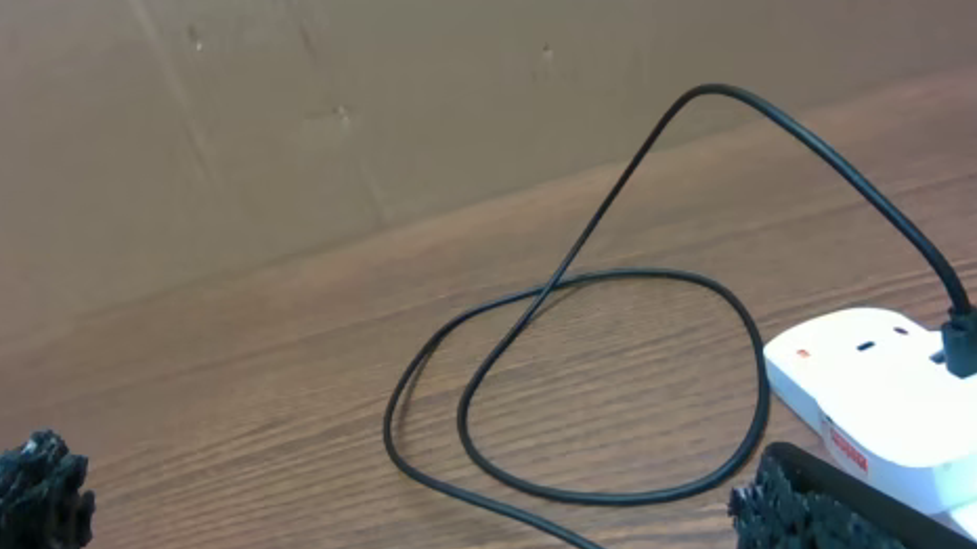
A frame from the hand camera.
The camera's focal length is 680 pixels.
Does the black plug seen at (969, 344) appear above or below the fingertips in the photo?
The black plug seen at (969, 344) appears above the fingertips in the photo.
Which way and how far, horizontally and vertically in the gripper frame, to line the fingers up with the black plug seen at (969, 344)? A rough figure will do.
Aligning the claw with the black plug seen at (969, 344) in the gripper's frame takes 7 inches right and 2 inches down.
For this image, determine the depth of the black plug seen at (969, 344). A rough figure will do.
The range from the camera to the black plug seen at (969, 344) is 9 inches.
